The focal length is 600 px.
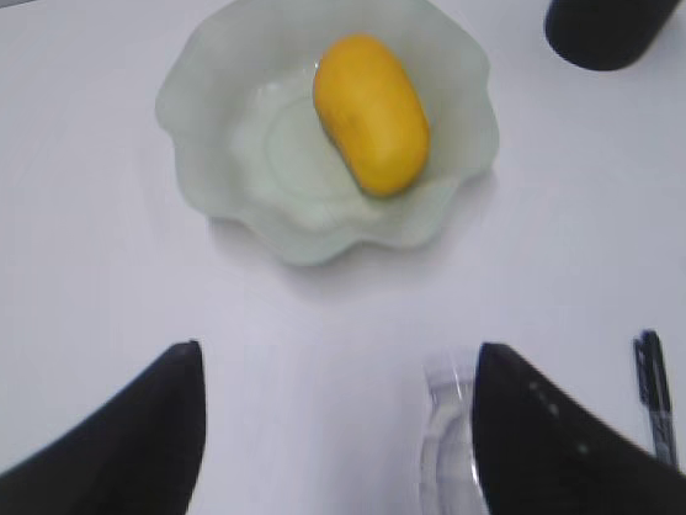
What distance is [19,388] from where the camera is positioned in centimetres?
36.1

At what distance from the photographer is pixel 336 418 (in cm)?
35.4

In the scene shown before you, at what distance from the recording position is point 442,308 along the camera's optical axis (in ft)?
1.232

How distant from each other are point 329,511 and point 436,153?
0.221 metres

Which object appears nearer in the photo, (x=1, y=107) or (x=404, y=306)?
(x=404, y=306)

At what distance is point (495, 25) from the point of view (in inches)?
17.63

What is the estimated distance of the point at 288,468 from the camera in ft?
1.132

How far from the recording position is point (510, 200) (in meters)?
0.400

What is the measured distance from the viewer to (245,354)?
0.367 metres

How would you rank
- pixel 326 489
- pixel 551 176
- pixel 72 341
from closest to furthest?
1. pixel 326 489
2. pixel 72 341
3. pixel 551 176

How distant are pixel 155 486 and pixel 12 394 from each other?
31.7 cm

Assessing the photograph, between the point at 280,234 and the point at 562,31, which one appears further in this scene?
the point at 562,31

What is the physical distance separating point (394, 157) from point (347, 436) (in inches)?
6.45

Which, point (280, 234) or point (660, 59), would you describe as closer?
point (280, 234)

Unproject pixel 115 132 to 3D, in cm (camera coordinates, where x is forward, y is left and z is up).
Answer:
(42.0, 16.1, 8.8)

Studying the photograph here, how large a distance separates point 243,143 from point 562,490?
0.361 metres

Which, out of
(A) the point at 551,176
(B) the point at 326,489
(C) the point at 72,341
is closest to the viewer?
(B) the point at 326,489

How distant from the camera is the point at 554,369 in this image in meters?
0.363

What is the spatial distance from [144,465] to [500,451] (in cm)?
5.7

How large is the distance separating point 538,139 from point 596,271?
3.82 inches

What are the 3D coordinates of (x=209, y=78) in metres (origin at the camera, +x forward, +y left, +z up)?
(0.388, 0.087, 0.117)

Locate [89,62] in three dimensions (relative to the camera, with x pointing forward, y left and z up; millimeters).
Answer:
(441, 189, 145)

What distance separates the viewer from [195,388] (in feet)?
0.367
